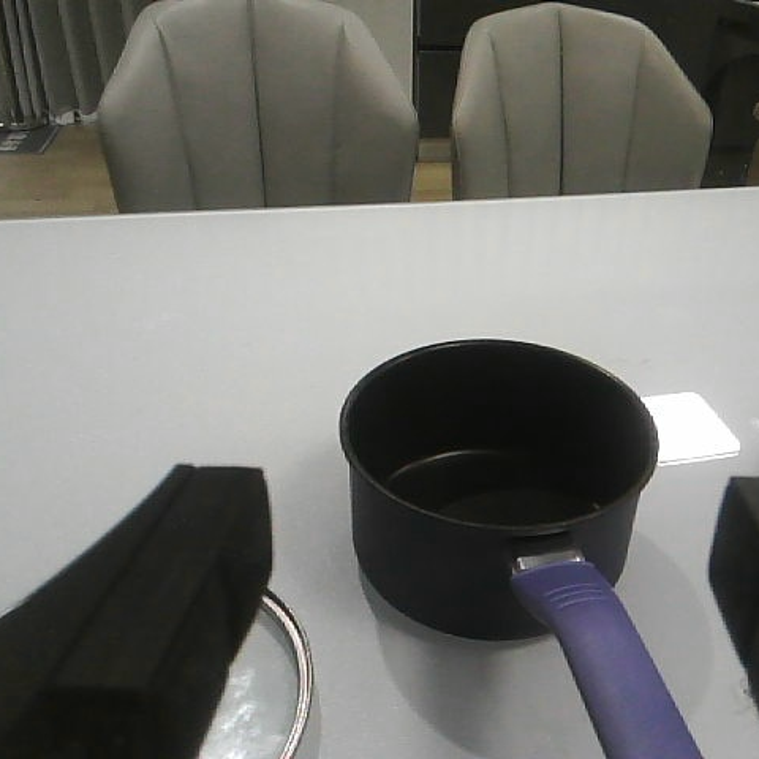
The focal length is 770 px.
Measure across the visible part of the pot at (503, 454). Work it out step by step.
Real size: about 13.7 cm
Edge pixels: (368, 577), (628, 542)
Size in pixels = sqrt((628 - 368)^2 + (577 - 542)^2) = 262 px
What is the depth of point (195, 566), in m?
0.081
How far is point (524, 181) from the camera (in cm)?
140.0
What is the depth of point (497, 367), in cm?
48.5
